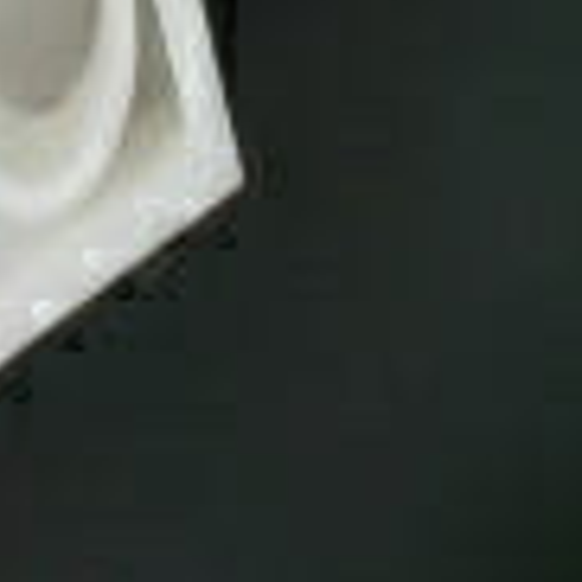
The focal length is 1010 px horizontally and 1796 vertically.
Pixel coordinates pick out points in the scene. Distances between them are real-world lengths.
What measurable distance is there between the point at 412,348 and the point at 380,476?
0.051 feet

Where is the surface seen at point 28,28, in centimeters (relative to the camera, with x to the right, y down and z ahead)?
(-4.6, -2.6, 17.2)

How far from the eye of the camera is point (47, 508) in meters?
0.191

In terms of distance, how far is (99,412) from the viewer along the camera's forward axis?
18.9cm

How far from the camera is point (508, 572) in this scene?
0.695 feet

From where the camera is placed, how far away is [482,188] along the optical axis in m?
0.196

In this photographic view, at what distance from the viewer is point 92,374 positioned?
0.616 ft

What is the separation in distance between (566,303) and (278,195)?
0.057 metres

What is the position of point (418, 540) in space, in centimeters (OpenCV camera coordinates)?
(2.5, 2.7, 20.7)

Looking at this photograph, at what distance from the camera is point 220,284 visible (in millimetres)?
189

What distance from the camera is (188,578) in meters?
0.199

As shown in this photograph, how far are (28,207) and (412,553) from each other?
90mm

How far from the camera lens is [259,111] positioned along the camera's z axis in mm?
185

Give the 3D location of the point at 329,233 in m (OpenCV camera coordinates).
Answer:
(0.007, -0.006, 0.192)

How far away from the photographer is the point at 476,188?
0.195 meters

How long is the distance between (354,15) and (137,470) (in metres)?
0.063
